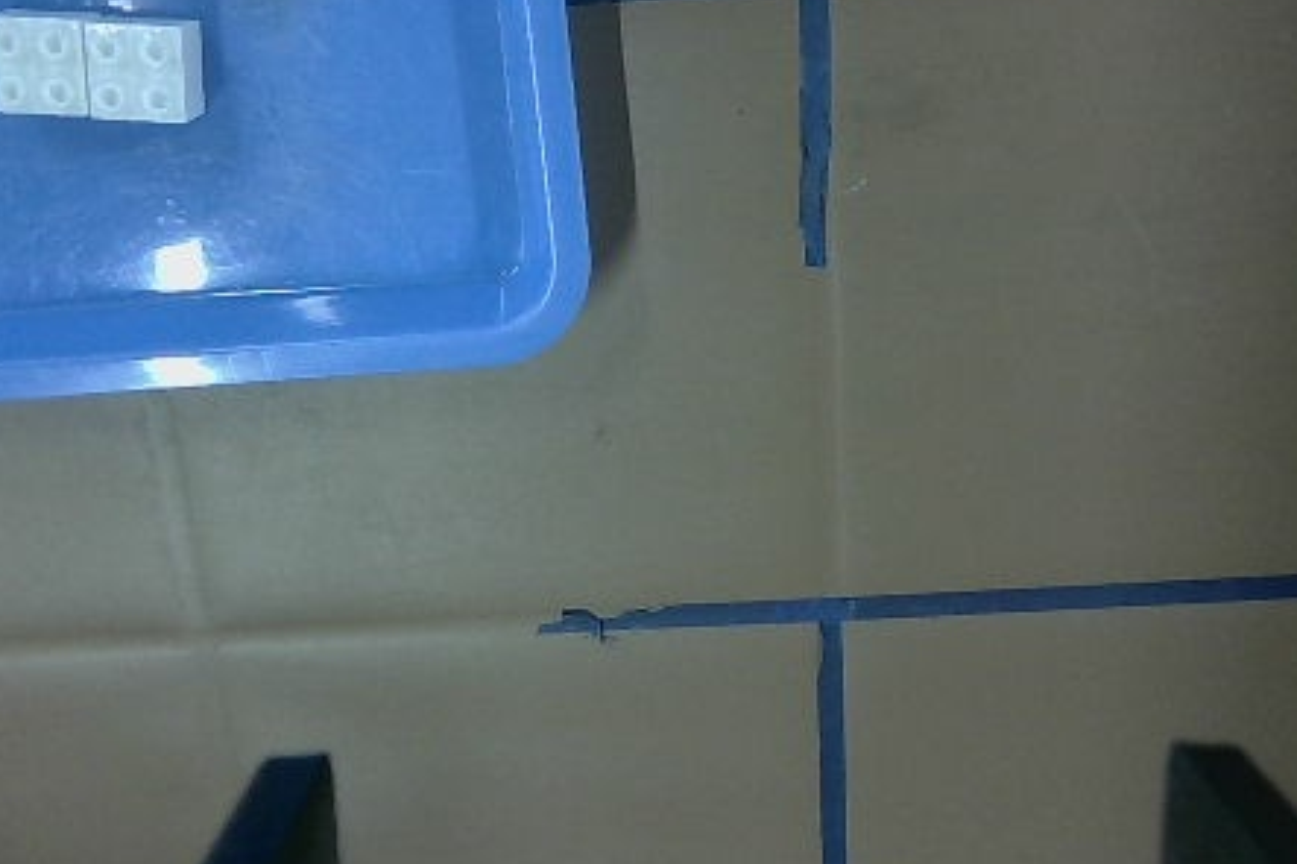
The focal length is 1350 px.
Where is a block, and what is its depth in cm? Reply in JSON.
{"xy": [144, 60], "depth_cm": 44.6}
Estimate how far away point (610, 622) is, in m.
0.53
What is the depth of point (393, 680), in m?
0.54
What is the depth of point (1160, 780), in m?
0.54
